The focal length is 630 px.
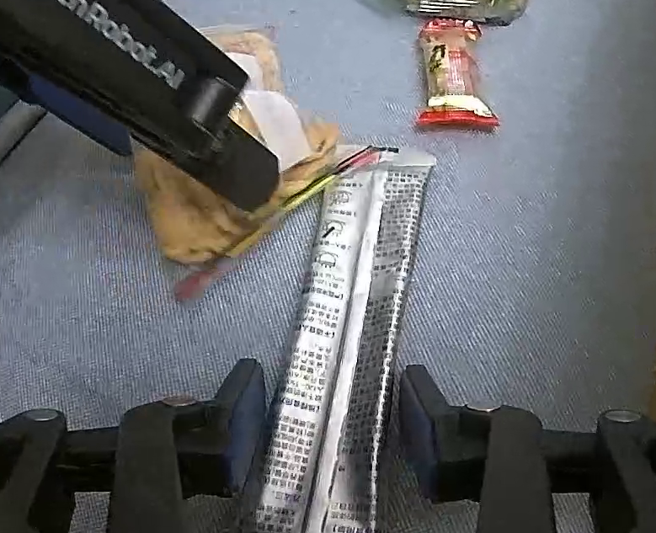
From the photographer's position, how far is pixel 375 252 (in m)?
0.191

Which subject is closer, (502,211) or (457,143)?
(502,211)

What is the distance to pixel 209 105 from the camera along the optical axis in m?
0.116

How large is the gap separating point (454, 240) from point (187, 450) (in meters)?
0.135

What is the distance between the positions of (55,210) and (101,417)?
9.3 centimetres

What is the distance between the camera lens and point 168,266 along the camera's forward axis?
0.678 feet

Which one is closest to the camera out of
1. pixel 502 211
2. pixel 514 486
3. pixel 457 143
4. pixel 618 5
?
pixel 514 486

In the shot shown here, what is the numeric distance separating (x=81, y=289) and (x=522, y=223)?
15.3 cm

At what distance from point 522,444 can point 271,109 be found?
14.2 cm

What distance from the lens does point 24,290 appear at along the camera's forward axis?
20.8 cm

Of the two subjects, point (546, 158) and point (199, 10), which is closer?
point (546, 158)

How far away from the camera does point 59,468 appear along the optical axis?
3.17 inches

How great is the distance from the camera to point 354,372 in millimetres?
155

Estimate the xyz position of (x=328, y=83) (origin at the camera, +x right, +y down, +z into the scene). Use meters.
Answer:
(0.000, -0.078, 0.262)

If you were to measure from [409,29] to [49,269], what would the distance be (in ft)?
0.630

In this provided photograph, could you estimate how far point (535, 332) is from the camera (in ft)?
0.603

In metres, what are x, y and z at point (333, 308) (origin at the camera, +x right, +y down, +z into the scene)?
(0.002, 0.012, 0.175)

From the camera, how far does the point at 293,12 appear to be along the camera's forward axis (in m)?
0.297

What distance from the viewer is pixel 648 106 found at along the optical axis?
23.8cm

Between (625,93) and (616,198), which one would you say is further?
(625,93)

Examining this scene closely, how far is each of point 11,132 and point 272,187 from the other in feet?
0.514

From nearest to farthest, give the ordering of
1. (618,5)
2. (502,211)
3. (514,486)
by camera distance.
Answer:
1. (514,486)
2. (502,211)
3. (618,5)

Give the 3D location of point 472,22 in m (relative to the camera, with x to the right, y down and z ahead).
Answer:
(0.065, -0.110, 0.264)
